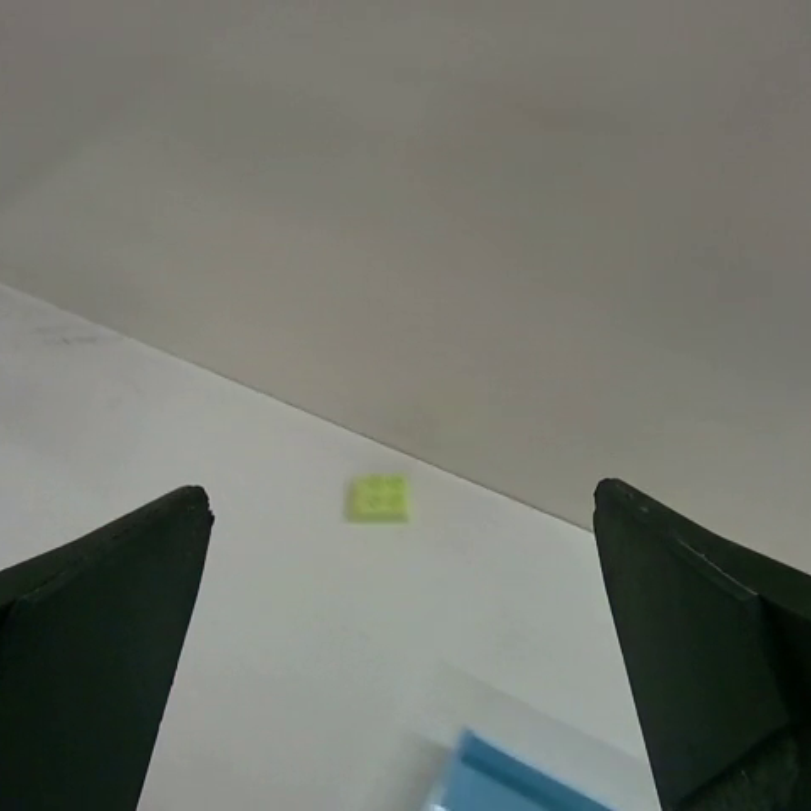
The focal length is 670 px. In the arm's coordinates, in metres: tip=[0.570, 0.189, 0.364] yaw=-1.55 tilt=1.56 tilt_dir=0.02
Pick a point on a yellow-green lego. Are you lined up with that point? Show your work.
Yellow-green lego: pixel (377, 499)
Going straight down, the gripper lands at: (399, 782)
Error right in the image ≈ -0.020 m
Error up in the image ≈ 0.184 m
Image right, in the arm's axes = (cos(yaw), sin(yaw)) = (cos(-1.55), sin(-1.55)) = (0.021, -1.000)
Image up, in the arm's axes = (-sin(yaw), cos(yaw)) = (1.000, 0.021)
Move = error right × image right + error up × image up = -0.020 × (0.021, -1.000) + 0.184 × (1.000, 0.021) = (0.184, 0.024) m
Target = tip + move = (0.570, 0.189) + (0.184, 0.024) = (0.754, 0.213) m
Length of the move = √(0.184² + 0.024²) = 0.186 m
Lined up (within 0.02 m)? 0.186 ≥ 0.02, so no
